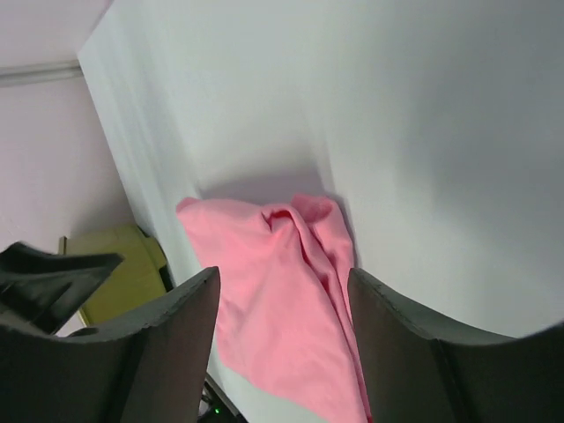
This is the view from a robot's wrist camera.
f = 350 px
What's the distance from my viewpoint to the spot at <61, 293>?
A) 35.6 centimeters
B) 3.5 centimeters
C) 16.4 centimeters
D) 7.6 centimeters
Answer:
A
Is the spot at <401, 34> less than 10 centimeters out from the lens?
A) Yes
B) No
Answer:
B
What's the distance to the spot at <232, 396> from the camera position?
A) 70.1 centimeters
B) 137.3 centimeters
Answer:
A
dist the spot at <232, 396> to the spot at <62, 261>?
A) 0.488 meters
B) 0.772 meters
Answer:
A
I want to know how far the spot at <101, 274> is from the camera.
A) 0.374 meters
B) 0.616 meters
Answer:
A
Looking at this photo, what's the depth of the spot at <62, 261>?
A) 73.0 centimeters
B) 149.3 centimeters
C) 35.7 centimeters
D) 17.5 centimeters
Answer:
C
